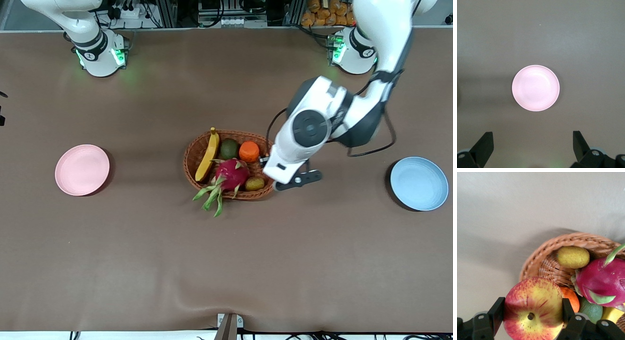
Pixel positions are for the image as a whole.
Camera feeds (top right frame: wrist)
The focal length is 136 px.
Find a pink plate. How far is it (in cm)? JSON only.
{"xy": [535, 88], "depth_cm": 57.7}
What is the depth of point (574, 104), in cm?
59.7
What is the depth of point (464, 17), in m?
0.534
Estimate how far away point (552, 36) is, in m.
0.544
